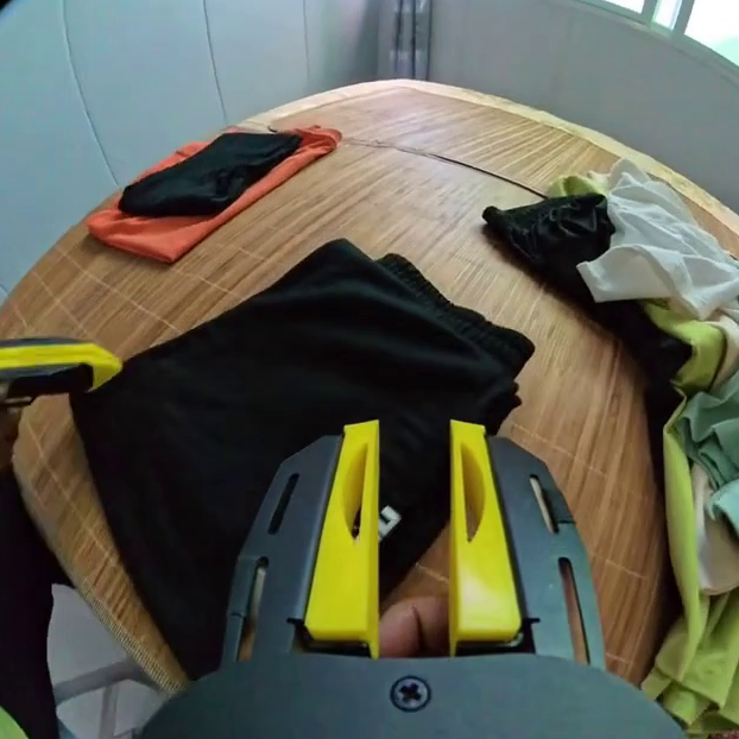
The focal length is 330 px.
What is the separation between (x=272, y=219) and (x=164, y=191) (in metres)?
0.244

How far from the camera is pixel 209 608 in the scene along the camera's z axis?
0.176 metres

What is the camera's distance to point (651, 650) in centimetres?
13.1

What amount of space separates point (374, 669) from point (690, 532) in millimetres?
286

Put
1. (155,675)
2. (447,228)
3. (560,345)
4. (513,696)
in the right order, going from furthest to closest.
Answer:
1. (447,228)
2. (560,345)
3. (155,675)
4. (513,696)

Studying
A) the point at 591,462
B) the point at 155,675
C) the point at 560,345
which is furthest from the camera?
the point at 560,345

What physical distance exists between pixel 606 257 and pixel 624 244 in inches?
1.27

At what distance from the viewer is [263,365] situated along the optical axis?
28.1cm

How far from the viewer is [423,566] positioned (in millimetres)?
200

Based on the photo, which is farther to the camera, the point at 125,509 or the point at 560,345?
the point at 560,345

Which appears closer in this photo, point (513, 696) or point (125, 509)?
point (513, 696)

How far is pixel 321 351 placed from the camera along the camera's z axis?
28.1 centimetres

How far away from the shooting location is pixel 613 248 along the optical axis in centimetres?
31.8

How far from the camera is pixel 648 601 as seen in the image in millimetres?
158

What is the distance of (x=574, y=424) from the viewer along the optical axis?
261 mm

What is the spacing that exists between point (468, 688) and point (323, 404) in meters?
0.231

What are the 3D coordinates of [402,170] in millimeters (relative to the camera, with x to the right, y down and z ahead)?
(47, -355, 543)

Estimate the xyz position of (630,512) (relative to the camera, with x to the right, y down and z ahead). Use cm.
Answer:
(22.4, 11.3, 20.8)

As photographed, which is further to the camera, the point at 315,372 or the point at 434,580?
the point at 315,372

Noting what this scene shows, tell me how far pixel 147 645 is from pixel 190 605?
0.062m

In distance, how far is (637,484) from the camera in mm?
222

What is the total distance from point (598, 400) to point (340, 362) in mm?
249

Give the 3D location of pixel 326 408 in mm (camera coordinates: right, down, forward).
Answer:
(-34, 29, 256)
